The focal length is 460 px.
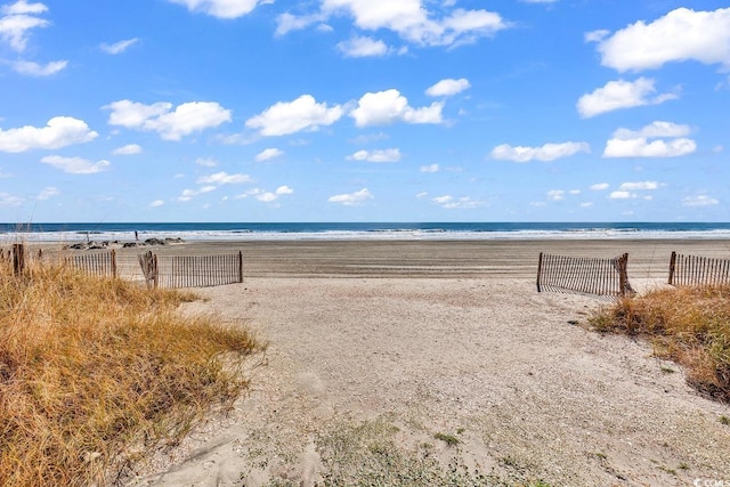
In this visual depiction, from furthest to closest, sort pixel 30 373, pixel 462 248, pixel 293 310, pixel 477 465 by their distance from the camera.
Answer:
pixel 462 248
pixel 293 310
pixel 30 373
pixel 477 465

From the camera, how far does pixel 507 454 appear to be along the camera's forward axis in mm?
4039

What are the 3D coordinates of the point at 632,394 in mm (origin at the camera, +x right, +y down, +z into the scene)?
(3183, 1792, 5426)

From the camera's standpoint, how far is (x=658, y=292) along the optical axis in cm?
993

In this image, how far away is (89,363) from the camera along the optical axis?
16.5 ft

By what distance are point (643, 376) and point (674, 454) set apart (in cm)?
211

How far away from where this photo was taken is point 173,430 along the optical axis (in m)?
4.38

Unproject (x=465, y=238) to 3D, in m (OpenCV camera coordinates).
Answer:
(10.51, -0.47, 47.47)

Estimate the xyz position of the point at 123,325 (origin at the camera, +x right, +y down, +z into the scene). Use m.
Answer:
(-3.22, 1.09, 6.08)

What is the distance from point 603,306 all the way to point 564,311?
31.7 inches

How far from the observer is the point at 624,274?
1175cm

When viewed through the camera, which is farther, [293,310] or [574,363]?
[293,310]

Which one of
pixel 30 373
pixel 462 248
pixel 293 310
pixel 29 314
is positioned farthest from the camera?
pixel 462 248

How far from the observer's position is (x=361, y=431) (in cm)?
446

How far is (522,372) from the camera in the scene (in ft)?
20.1

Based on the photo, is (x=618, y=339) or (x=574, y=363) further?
(x=618, y=339)

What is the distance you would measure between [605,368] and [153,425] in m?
5.69

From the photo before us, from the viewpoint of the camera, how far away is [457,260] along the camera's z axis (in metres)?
23.8

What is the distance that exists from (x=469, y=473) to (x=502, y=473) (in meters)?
0.27

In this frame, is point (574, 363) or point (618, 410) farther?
point (574, 363)

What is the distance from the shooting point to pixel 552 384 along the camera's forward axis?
18.6ft

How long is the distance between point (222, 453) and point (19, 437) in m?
1.66

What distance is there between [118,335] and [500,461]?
4.77m
